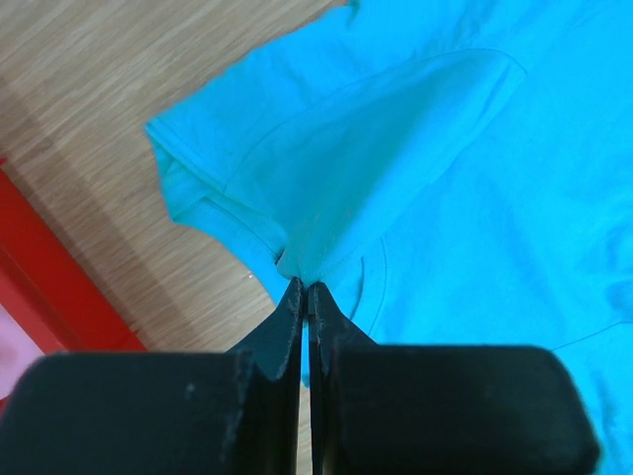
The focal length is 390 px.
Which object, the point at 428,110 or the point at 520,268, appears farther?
the point at 520,268

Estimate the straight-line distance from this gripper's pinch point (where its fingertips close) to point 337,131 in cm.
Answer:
13.6

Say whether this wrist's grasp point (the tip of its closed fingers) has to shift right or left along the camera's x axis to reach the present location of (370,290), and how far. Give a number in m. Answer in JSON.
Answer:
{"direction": "right", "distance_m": 0.041}

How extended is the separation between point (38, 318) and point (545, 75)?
33.2 centimetres

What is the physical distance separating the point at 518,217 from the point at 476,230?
30mm

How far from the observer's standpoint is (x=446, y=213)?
264 millimetres

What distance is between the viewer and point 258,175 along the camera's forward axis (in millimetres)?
258

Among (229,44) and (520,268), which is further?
(520,268)

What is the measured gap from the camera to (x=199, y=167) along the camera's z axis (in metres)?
0.253

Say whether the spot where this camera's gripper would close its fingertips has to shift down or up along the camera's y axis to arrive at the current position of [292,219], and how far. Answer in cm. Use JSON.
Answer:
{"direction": "up", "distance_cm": 3.2}

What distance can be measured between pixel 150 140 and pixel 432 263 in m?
0.208

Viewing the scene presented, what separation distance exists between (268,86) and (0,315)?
0.740ft

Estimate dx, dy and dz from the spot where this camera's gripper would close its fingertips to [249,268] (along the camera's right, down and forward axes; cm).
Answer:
(-4.5, 0.3, 13.0)

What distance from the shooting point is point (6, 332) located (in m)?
0.253

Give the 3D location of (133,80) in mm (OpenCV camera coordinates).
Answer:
(-120, -103, 250)

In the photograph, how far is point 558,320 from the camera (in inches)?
11.08

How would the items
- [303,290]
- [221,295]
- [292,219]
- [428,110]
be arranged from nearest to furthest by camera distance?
[303,290] → [428,110] → [292,219] → [221,295]

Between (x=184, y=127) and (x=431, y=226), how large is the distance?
6.94 inches

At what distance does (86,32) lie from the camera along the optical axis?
24.4 centimetres

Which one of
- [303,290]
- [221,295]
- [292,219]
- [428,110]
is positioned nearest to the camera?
[303,290]

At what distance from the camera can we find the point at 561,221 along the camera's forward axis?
26.4cm

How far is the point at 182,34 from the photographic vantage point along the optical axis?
24.3cm

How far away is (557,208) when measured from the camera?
0.859 ft

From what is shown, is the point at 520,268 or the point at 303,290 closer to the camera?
the point at 303,290

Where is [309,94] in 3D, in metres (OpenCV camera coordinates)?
(-0.005, -0.092, 0.246)

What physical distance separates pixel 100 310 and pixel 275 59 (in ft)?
0.677

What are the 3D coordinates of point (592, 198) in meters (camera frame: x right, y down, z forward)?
(0.186, -0.028, 0.260)
